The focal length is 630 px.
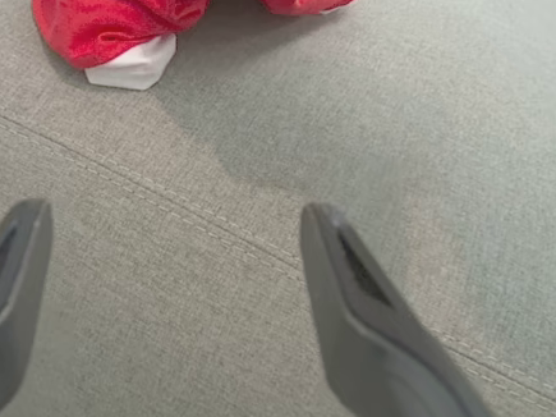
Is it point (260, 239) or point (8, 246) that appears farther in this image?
point (260, 239)

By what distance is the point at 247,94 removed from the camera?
331 mm

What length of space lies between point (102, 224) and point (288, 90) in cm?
12.9

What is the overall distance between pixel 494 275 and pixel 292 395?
0.107 meters

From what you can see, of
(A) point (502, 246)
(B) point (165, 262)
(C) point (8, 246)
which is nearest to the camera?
(C) point (8, 246)

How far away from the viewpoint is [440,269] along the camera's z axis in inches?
11.80

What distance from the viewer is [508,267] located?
0.312m

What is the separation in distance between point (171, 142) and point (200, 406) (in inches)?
4.92

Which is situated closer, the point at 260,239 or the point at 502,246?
the point at 260,239

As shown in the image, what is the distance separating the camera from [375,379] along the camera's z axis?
8.3 cm

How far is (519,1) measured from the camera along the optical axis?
64.9cm

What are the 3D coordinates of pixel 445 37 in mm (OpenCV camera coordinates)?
(120, -125, 480)

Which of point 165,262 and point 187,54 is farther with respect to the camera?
point 187,54

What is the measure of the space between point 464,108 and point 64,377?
27.8cm

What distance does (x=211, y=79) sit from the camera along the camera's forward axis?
329 millimetres

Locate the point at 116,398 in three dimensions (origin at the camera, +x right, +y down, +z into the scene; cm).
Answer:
(-7.9, 9.5, 30.2)

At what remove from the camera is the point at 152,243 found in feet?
0.920

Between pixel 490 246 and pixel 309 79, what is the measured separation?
127 mm

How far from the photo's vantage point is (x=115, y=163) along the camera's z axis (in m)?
0.286

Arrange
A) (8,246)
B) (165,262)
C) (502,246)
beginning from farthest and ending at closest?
(502,246) → (165,262) → (8,246)

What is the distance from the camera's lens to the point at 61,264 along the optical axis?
0.283 meters

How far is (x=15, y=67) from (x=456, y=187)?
0.232 meters

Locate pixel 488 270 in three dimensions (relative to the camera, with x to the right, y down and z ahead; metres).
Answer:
(0.094, 0.028, 0.307)
